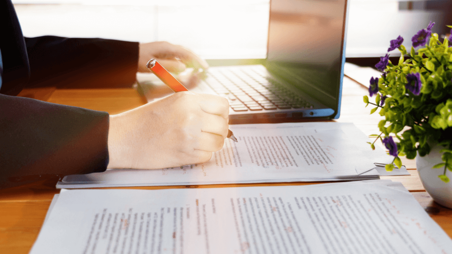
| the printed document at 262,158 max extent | 28.5 cm. |
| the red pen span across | 0.9 cm. |
